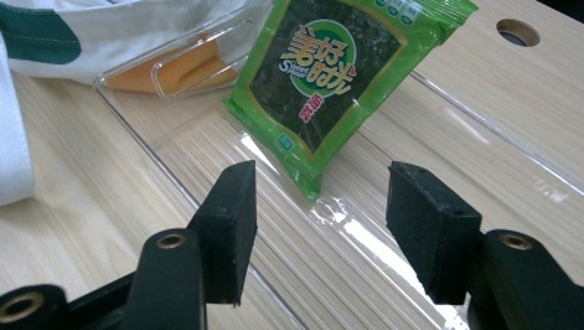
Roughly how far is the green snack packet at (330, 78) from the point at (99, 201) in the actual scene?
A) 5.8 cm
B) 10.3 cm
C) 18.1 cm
C) 18.1 cm
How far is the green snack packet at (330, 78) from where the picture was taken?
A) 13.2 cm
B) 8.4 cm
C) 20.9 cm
C) 20.9 cm
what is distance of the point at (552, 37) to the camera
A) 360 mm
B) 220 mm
A) 360 mm
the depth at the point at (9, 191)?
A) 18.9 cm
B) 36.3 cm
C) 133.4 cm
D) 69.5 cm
A) 18.9 cm
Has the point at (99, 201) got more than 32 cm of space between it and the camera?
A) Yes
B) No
B) No
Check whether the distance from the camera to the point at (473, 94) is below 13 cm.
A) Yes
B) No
B) No
